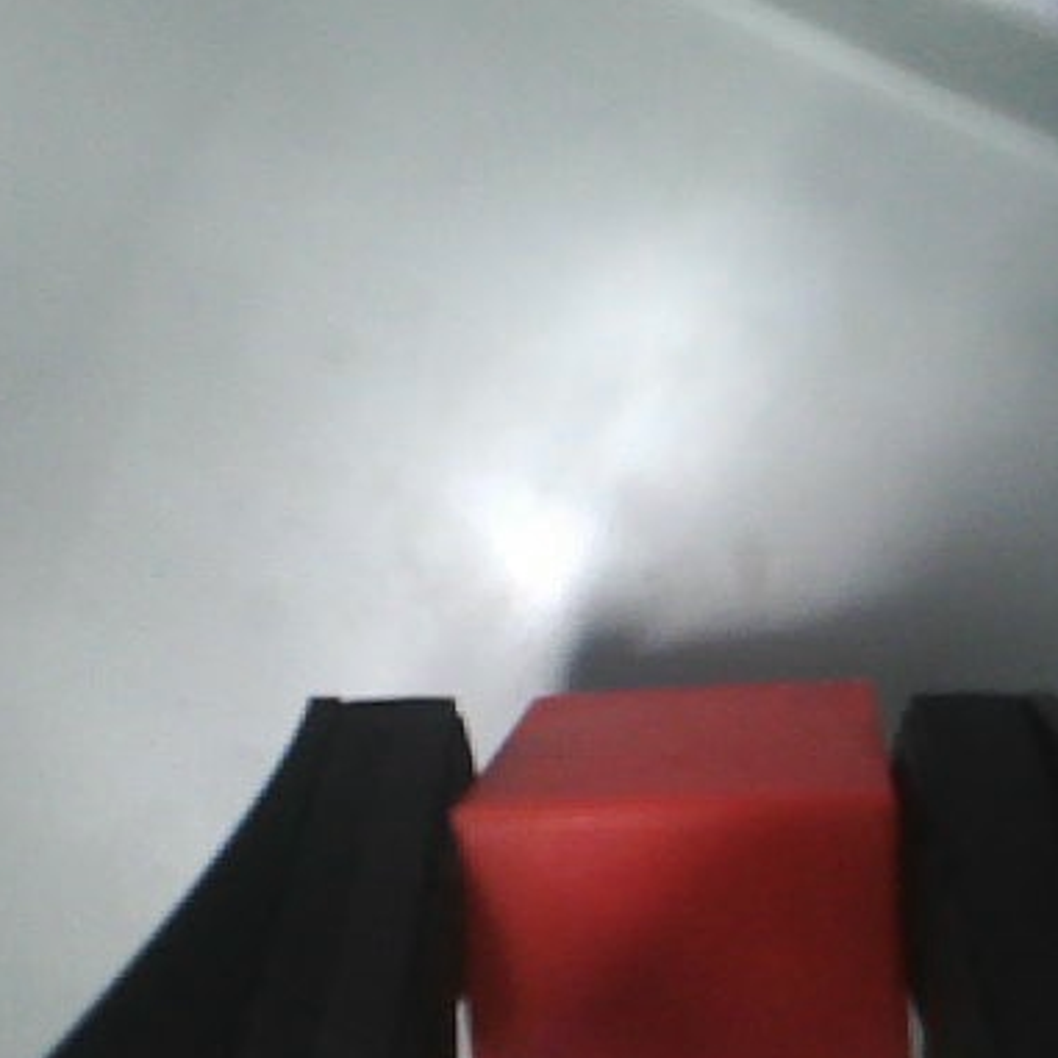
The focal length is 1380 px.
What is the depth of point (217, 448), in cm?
19.8
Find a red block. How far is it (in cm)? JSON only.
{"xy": [678, 853], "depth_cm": 9.9}
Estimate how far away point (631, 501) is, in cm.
19.4
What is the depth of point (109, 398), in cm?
19.9
